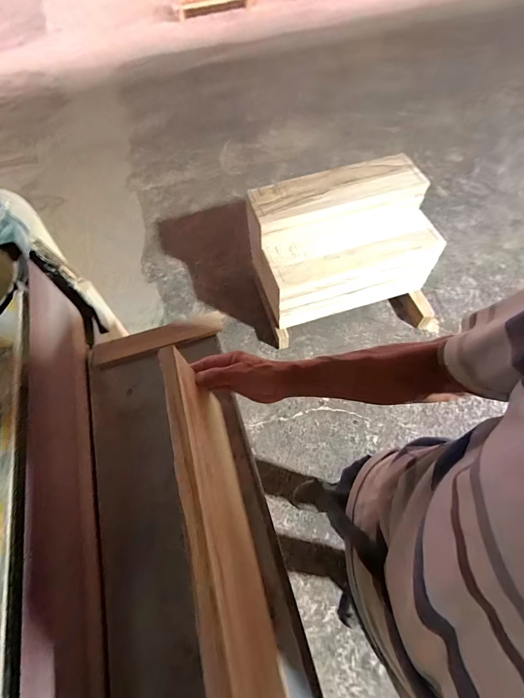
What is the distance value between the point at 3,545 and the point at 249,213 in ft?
3.95

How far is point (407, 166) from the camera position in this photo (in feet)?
4.05

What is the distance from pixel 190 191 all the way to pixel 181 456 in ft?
6.33

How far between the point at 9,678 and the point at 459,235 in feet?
6.51

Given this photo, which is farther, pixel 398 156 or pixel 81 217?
pixel 81 217

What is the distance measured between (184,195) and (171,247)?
1.334 ft

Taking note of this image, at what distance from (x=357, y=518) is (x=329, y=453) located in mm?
840

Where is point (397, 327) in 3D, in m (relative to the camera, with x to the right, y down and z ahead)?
(0.614, -0.099, 1.488)

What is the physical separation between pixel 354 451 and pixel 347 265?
2.338 feet

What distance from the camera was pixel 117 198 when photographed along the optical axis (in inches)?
73.01

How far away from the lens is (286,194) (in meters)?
1.21

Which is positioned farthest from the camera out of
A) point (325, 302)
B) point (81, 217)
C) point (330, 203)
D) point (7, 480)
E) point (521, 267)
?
point (81, 217)

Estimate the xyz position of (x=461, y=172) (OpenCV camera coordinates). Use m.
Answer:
(1.083, -0.960, 1.788)

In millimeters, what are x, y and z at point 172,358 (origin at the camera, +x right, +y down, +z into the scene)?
(-103, 11, 377)

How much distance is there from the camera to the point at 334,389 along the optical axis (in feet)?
1.40

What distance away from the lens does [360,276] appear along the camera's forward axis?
1.26 m

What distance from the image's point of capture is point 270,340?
1503 mm

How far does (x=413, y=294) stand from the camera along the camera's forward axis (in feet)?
4.89

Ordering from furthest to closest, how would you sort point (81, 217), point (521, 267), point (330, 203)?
point (81, 217)
point (521, 267)
point (330, 203)

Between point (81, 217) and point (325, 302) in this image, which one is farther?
point (81, 217)

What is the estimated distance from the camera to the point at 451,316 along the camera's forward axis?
1456mm

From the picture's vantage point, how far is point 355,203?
1.21 metres
